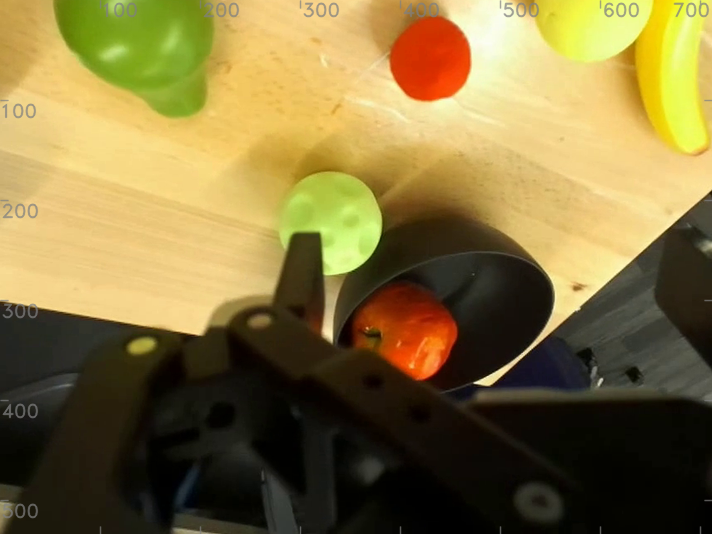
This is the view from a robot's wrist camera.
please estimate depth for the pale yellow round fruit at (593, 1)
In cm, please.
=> approximately 31.2 cm
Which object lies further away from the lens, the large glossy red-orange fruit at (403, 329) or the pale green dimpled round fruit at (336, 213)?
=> the large glossy red-orange fruit
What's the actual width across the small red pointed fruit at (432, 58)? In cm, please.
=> approximately 4.3 cm
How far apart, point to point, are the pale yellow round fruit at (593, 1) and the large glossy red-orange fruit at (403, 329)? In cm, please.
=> approximately 25.1 cm
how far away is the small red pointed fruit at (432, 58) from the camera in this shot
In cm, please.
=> approximately 32.1 cm
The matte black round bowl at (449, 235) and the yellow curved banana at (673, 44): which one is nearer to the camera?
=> the yellow curved banana
